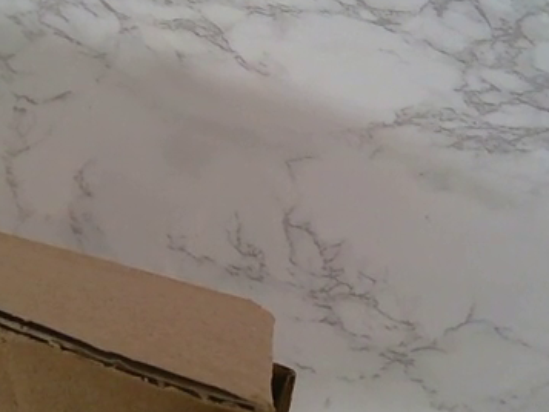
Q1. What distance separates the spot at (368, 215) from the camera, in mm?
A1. ~290 millimeters

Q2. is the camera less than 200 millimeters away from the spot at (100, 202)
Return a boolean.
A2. False

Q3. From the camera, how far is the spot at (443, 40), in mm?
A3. ~333 millimeters

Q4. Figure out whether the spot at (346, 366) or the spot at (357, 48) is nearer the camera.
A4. The spot at (346, 366)

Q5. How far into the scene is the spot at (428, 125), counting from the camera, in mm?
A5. ~312 millimeters

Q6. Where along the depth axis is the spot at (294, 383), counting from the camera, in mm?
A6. ~255 millimeters

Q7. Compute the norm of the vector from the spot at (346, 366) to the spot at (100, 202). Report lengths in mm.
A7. ~135 millimeters

